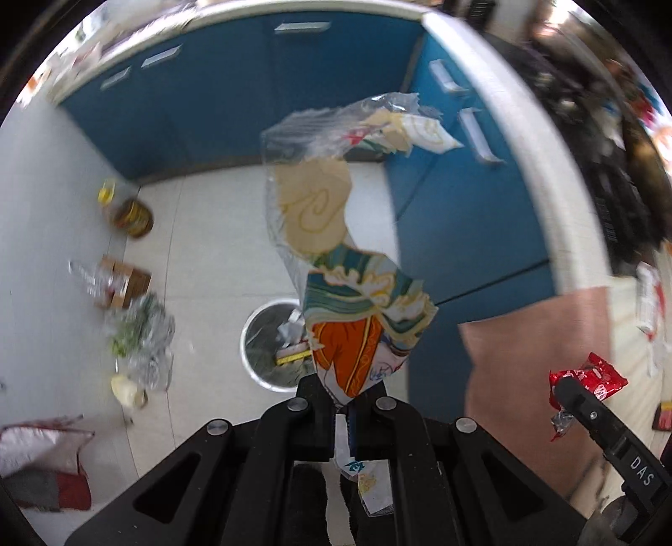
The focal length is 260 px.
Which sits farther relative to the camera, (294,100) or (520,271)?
(294,100)

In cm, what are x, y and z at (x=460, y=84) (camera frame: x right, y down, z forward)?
(23.6, -39.0, 34.5)

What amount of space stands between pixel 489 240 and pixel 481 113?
22.6cm

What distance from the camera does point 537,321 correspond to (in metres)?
0.261

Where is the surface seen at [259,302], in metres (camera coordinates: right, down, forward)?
(-0.289, 0.061, 0.916)

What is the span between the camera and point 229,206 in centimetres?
98.2

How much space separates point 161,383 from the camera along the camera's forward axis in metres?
0.770

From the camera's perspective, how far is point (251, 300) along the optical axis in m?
0.914

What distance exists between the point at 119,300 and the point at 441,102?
119.7cm

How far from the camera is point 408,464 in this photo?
0.170 feet

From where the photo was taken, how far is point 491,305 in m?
0.383

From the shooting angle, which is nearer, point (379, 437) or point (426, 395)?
point (379, 437)

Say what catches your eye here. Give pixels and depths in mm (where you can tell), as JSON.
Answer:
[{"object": "white countertop", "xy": [542, 168], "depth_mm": 234}, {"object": "round metal trash bin", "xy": [252, 336], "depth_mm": 685}, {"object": "red wrapper", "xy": [588, 378]}, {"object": "long colourful plastic wrapper", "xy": [336, 235]}, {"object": "oil bottle", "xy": [130, 214], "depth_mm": 781}, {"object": "cardboard box", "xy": [128, 283], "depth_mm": 751}]

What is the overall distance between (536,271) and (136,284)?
1192 mm

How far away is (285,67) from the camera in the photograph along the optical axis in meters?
0.550

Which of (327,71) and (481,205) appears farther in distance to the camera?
(327,71)

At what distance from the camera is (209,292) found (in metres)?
0.903

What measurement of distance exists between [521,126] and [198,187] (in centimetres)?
118.3
